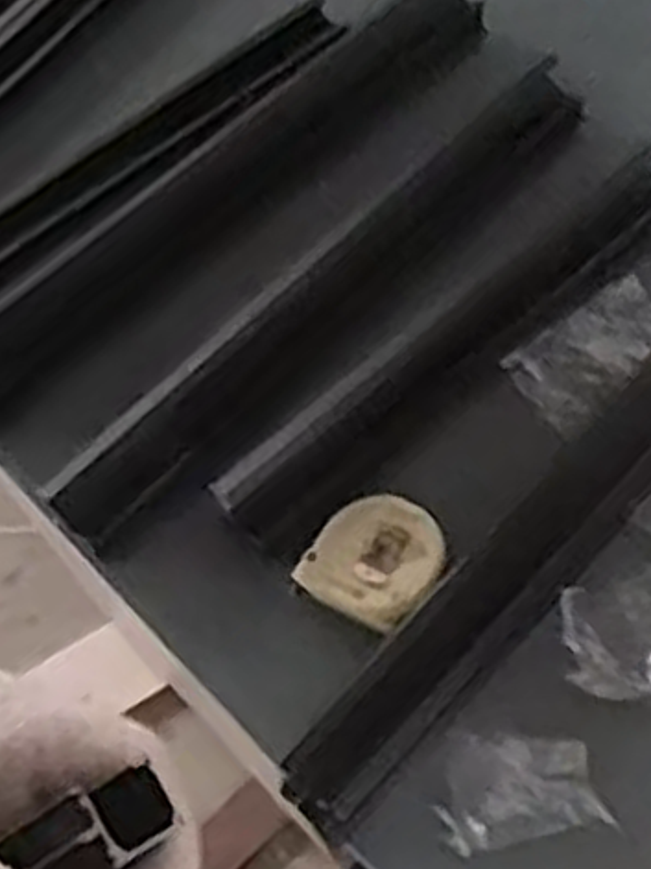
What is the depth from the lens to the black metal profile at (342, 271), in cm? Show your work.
Edges: (64, 522), (558, 85)
Real size across the line of sight ≈ 37.1 cm
Size in the image = √((558 − 64)² + (522 − 85)²) = 660 px
Focal length ≈ 1270 px
Distance = focal length × real size / size in the image = 1270 × 37.1 / 660 = 71.4 cm
